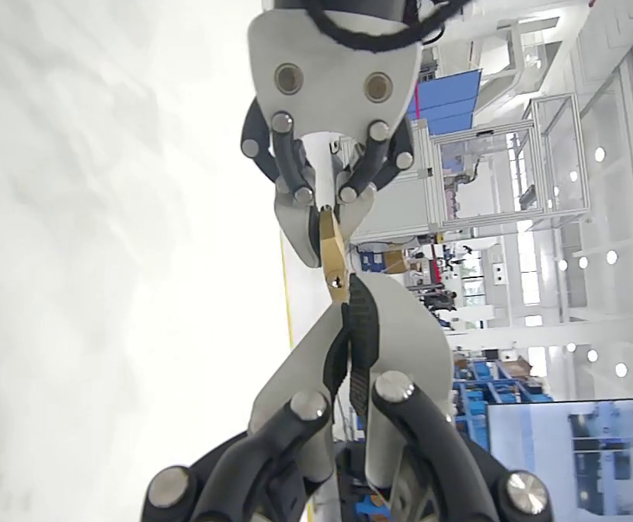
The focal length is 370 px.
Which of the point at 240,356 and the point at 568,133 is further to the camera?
the point at 568,133

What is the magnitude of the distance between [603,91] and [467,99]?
7.907ft

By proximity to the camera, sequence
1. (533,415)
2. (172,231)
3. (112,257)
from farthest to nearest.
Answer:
(533,415) → (172,231) → (112,257)

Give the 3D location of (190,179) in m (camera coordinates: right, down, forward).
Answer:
(-0.111, -0.074, 0.344)

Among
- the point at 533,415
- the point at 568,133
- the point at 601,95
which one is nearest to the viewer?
the point at 533,415

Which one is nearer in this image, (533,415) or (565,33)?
(533,415)

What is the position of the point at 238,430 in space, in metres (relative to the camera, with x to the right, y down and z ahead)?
(-0.075, 0.166, 0.349)

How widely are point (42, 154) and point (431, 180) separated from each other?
10.660 feet

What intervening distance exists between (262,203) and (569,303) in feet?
23.18

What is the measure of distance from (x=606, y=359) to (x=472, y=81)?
543.4 centimetres

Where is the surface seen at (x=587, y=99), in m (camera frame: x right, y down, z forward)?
(4.349, -2.617, 5.771)

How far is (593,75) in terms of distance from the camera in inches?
218.11

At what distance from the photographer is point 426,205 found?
3.18 meters

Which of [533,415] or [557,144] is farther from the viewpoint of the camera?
[557,144]

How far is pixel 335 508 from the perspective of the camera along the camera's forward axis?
7.922 feet

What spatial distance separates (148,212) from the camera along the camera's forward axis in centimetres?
28.8

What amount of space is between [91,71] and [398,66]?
21.5 cm

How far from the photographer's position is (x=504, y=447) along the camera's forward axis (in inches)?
71.34

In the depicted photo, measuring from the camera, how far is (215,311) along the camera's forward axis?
34.9 cm

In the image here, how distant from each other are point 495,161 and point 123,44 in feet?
11.40

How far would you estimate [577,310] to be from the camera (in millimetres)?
5904

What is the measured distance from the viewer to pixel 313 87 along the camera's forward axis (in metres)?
0.16

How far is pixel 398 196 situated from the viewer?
3.28m
